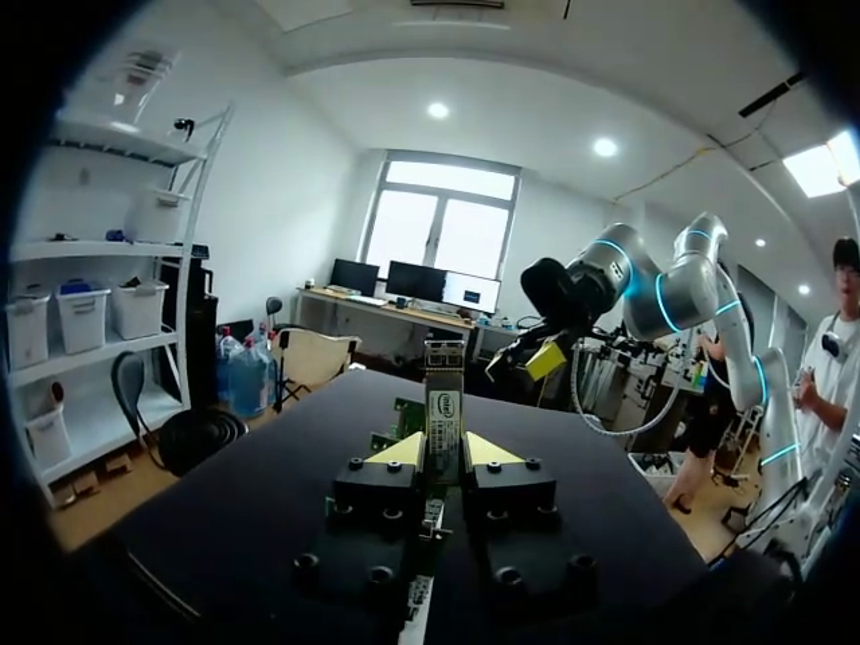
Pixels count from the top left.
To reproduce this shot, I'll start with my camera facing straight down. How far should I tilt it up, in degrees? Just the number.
83
